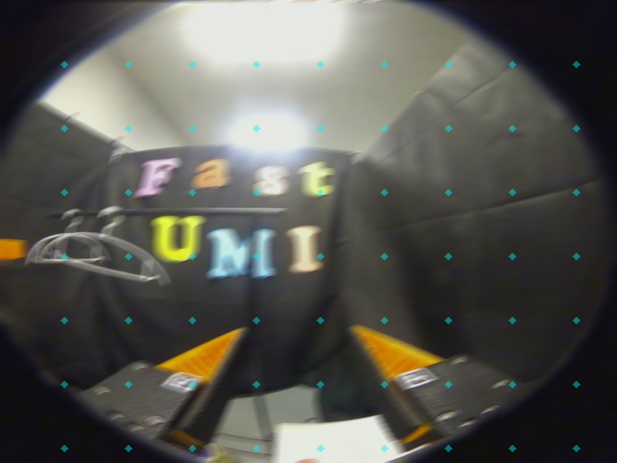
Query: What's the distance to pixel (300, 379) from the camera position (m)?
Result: 1.18
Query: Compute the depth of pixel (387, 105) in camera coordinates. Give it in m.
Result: 2.20
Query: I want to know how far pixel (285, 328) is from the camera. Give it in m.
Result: 1.18
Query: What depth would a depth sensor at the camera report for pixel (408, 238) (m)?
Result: 0.77
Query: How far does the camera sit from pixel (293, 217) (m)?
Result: 1.32
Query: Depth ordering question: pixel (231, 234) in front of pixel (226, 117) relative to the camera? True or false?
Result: true
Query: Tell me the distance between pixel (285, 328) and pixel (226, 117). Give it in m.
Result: 3.17
